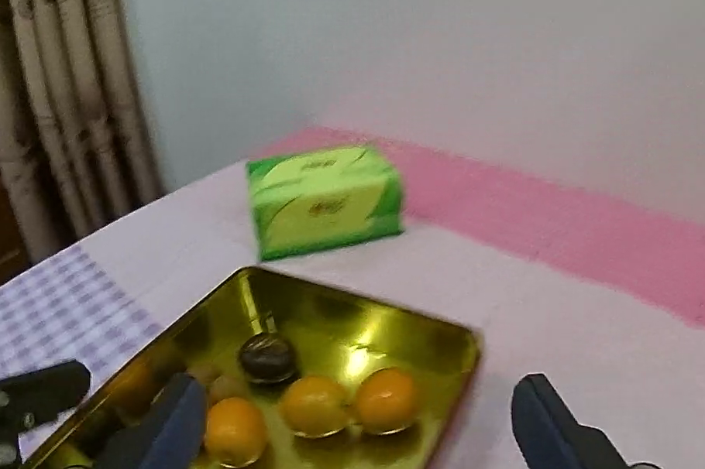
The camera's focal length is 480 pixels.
[request] Does the green tissue pack near [315, 200] measure narrower than 300 millimetres?
[reply] yes
[request] Should the orange near [234, 421] be moved right or left so that it lands in the horizontal middle of the photo?
[reply] right
[request] With the orange near [234, 421] as the fixed target, is the green tissue pack near [315, 200] moved down or up in the image?
[reply] down
[request] Does moving the orange near [234, 421] to where the green tissue pack near [315, 200] is mean moving it farther from the camera or closer to the camera?
[reply] farther
